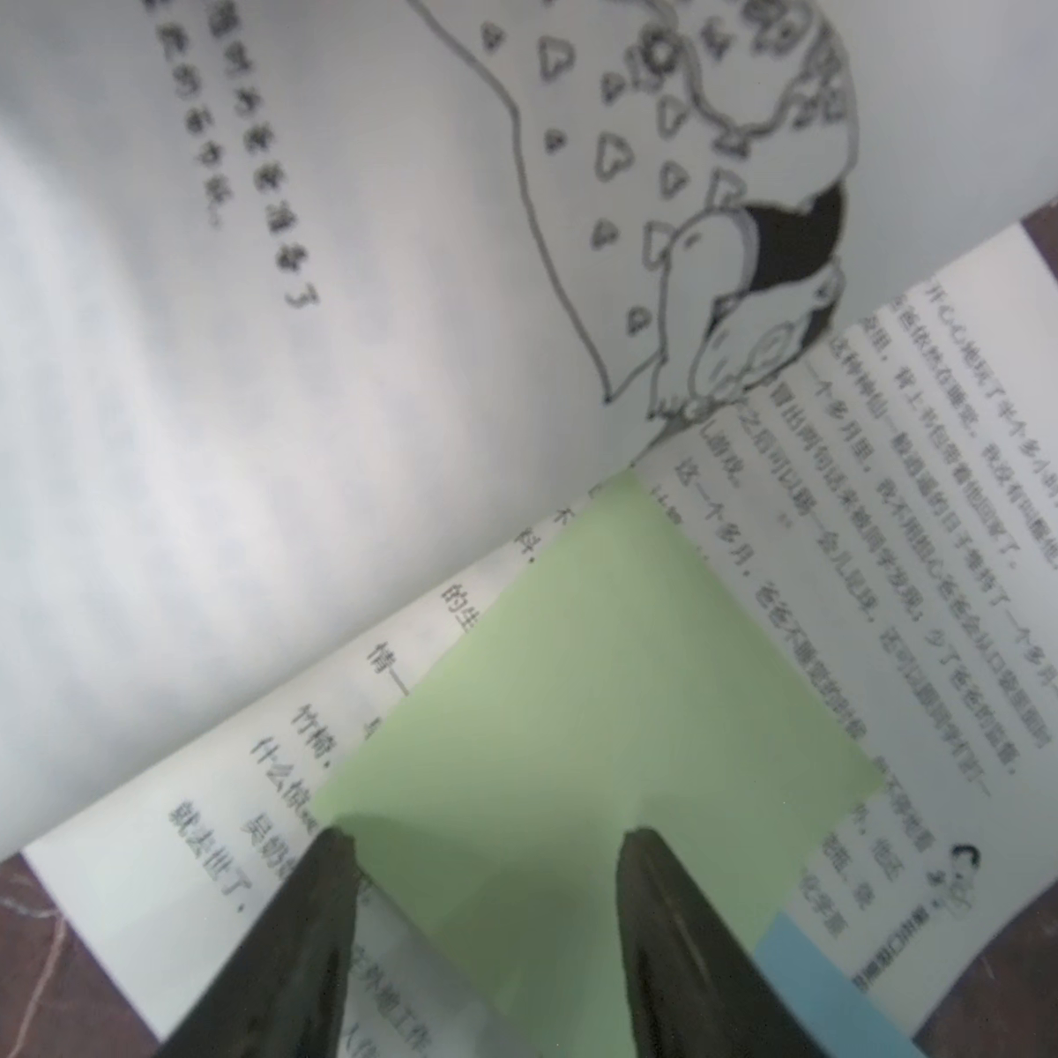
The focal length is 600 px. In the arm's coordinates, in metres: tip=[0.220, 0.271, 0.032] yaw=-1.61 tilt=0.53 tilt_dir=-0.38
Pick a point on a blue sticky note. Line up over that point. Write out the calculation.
Blue sticky note: at (831, 1008)
Where the gripper would land: (483, 843)
Gap right in the picture ≈ 0.065 m
Gap up in the picture ≈ -0.032 m
Picture right, in the arm's axes = (cos(yaw), sin(yaw)) = (cos(-1.61), sin(-1.61)) = (-0.039, -0.999)
Picture up, in the arm's axes = (-sin(yaw), cos(yaw)) = (0.999, -0.039)
Move = gap right × picture right + gap up × picture up = 0.065 × (-0.039, -0.999) + (-0.032) × (0.999, -0.039) = (-0.035, -0.064) m
Target = tip + move = (0.220, 0.271) + (-0.035, -0.064) = (0.185, 0.207) m
Distance to move = √((-0.035)² + (-0.064)²) = 0.073 m
Lined up before moving (within 0.02 m)? 0.073 ≥ 0.02, so no
